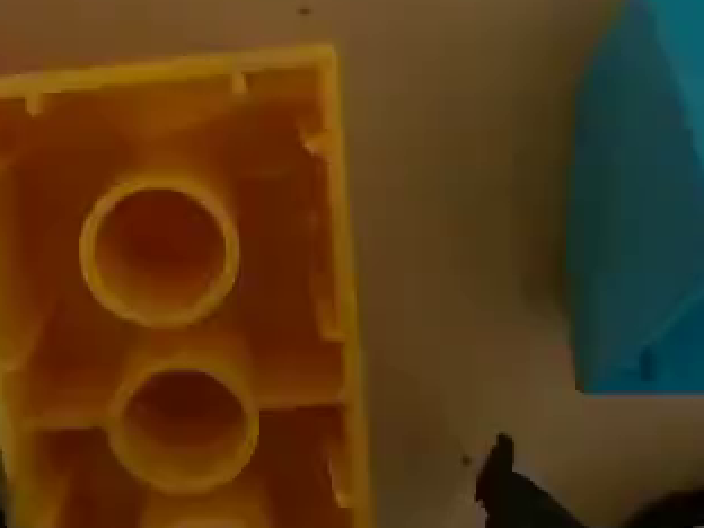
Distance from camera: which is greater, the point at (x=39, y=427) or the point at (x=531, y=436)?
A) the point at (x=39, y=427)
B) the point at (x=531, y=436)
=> B
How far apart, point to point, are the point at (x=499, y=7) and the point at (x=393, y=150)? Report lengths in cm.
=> 1.8 cm
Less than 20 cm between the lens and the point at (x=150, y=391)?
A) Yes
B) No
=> A
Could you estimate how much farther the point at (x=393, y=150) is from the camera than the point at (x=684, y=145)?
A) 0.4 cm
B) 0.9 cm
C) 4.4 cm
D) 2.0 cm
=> D
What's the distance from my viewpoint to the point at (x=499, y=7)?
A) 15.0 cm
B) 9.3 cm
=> B
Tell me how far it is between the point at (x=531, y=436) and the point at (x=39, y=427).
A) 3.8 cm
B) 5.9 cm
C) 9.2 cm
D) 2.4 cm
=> B
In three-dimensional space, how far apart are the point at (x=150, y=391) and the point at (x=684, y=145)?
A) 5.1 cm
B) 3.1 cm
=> A
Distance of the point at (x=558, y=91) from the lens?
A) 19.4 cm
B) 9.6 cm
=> B
